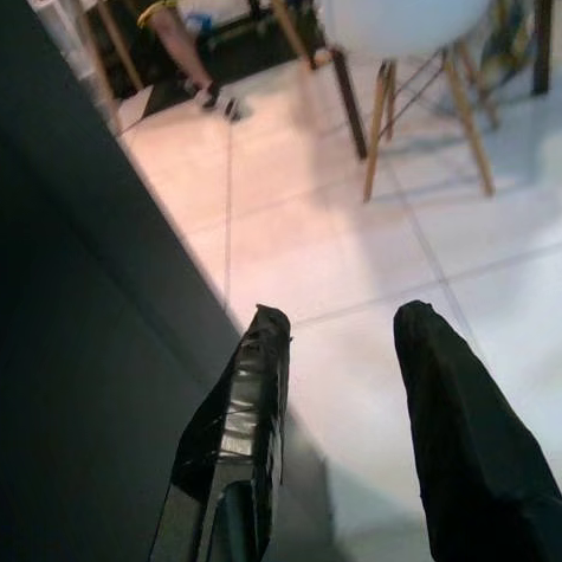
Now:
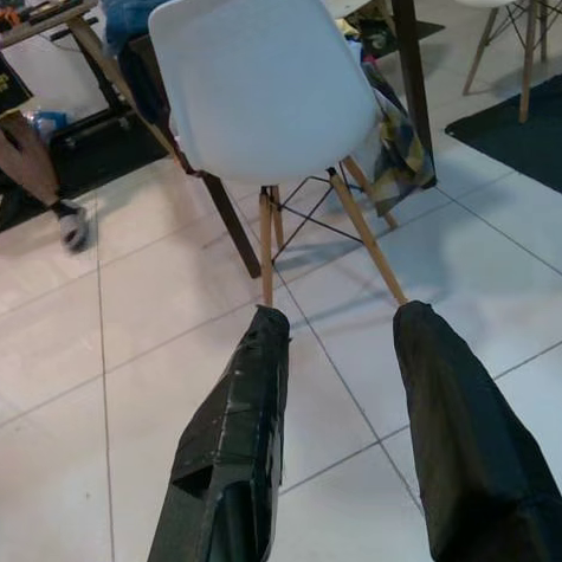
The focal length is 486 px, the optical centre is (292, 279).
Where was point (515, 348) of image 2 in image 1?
out of view
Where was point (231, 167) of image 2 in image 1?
[360, 38]
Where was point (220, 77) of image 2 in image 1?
out of view
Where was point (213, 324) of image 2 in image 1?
[321, 192]
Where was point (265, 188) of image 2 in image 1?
[384, 66]
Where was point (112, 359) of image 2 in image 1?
[236, 210]
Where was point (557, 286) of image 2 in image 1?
out of view
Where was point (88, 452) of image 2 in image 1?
[212, 270]
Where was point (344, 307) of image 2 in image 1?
[437, 186]
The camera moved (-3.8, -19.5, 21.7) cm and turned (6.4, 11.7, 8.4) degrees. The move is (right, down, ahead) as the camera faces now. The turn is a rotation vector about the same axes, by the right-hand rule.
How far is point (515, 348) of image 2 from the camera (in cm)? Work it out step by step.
Same point in image 1: out of view, so can't triangulate
Depth ≈ 93.4 cm
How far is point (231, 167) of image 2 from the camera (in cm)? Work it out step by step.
Same point in image 1: (360, 38)
Lens distortion: small
Corrected for the turn = (360, 38) rotated by (-6.4, -11.7, -8.4) degrees = (229, 103)
Disparity in y = 103 - 167 = -64 px
Pixels from centre = 103 - 279 = -176 px
Depth = (focal length * move down - pixels from centre * move ahead) / disparity = (486 * (-19.5) - (-176) * 21.7) / (-64) = (-9477 - (-3819.2)) / (-64) = -5657.8 / (-64) = 88.4 cm
